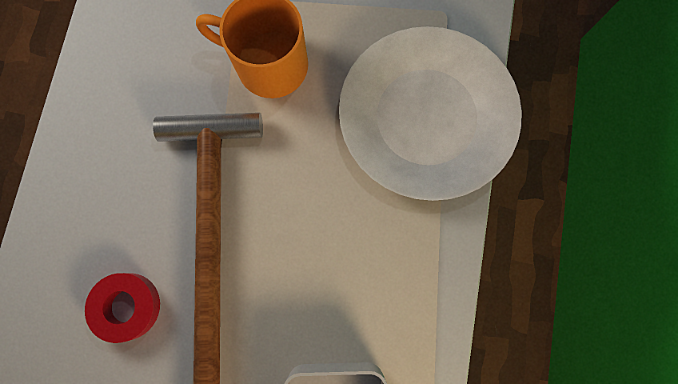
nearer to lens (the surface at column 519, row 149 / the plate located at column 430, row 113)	the plate located at column 430, row 113
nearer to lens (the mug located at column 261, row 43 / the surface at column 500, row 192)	the mug located at column 261, row 43
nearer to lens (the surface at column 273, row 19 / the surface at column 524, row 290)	the surface at column 273, row 19
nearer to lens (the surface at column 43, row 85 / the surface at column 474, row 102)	the surface at column 474, row 102
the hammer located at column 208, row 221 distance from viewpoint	18.5 inches
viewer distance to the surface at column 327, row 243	19.4 inches
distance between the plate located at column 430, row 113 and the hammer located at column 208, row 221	10.3 inches
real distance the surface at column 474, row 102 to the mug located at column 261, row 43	9.6 inches
